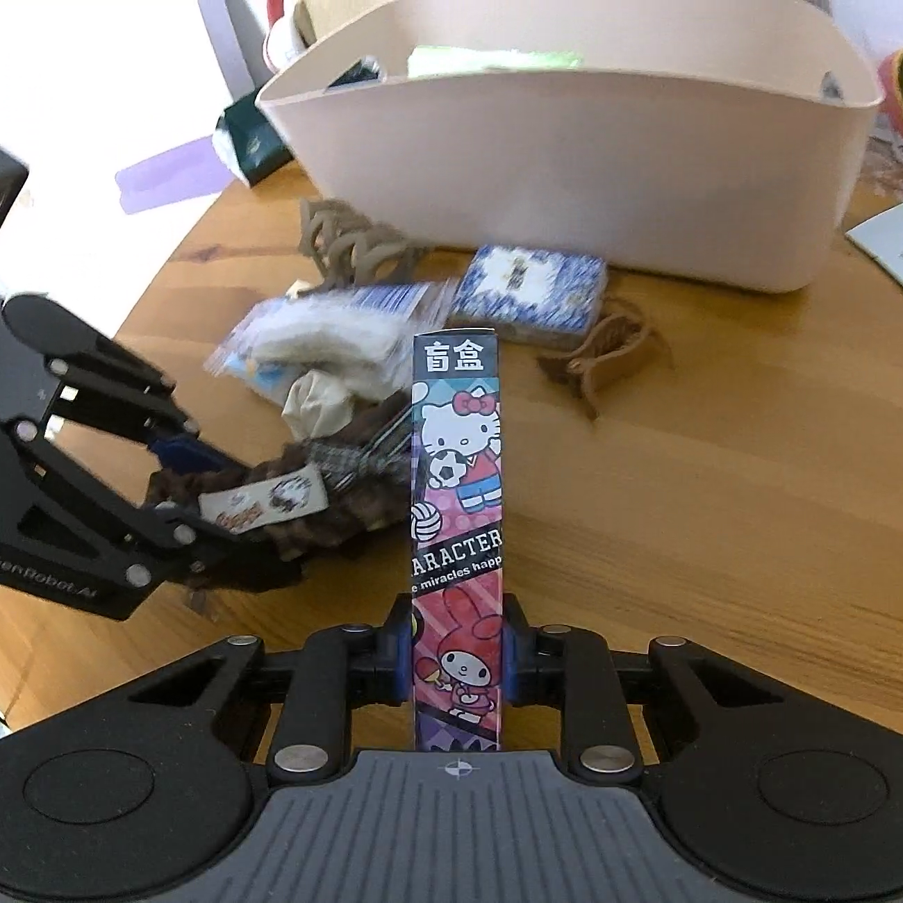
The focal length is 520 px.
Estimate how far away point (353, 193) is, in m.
0.234
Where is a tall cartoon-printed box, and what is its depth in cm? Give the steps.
Pixel: (455, 393)
Endpoints: (412, 540), (502, 540)
Apparent span = 502 - 412 = 90 px
Actual span ≈ 2.0 cm
Distance from the camera = focal length × actual span / apparent span = 520 × 2.0 / 90 = 11.6 cm
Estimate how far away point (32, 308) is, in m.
0.145
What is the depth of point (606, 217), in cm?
19.5
